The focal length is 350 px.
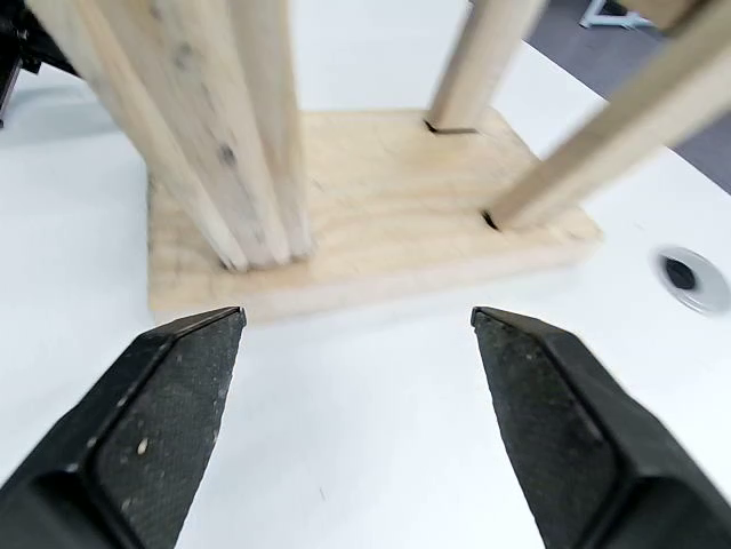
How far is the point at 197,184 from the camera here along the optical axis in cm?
10.5

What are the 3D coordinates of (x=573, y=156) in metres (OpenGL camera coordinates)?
(0.087, 0.058, -0.143)

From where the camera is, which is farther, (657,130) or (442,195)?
(442,195)

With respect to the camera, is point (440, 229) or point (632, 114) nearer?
point (632, 114)

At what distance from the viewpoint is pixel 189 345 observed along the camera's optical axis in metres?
0.075

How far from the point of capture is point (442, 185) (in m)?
0.203

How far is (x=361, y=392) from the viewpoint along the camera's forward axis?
0.513ft

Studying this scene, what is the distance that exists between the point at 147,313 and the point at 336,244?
0.095 metres

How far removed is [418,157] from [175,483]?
0.668 feet

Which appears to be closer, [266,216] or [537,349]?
[537,349]

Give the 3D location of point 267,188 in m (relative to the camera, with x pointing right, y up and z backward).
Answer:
(-0.031, 0.036, -0.115)

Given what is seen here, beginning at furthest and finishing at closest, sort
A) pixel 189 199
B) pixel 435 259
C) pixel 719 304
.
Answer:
1. pixel 719 304
2. pixel 435 259
3. pixel 189 199

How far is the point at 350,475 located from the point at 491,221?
0.147 m

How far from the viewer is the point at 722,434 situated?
17.4cm

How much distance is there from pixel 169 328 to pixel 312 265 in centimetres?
8.6

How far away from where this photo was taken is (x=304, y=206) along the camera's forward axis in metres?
0.132

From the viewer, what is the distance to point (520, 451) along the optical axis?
7.4 cm

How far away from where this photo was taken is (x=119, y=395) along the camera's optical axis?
58 mm

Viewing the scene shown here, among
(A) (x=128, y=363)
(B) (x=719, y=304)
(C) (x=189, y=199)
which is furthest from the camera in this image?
(B) (x=719, y=304)

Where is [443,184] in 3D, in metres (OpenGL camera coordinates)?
(0.048, 0.066, -0.204)

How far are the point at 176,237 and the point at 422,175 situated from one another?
0.136 meters

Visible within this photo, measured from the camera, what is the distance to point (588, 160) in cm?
13.9

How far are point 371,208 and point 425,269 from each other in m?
0.044
